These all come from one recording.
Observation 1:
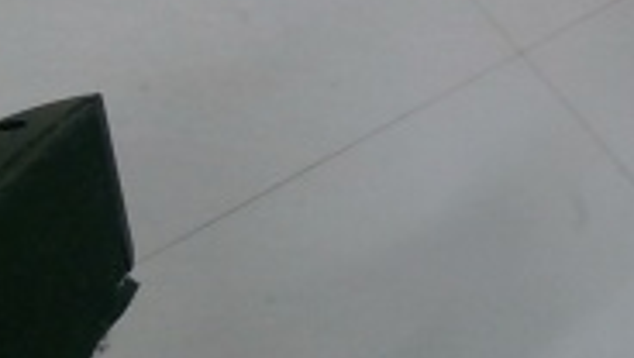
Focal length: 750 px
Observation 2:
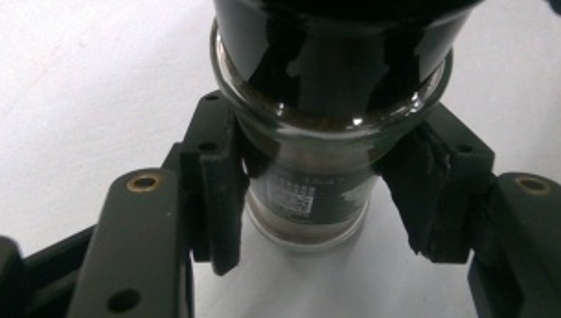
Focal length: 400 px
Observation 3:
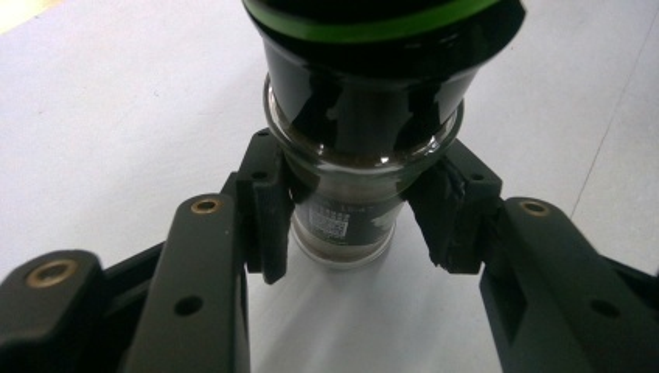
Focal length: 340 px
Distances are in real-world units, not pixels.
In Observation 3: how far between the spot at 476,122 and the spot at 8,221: around 211 mm
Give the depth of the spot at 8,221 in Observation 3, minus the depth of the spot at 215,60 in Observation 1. -69 mm
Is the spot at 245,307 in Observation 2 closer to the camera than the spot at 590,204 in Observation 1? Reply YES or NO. YES
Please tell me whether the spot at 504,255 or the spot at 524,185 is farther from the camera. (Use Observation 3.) the spot at 524,185
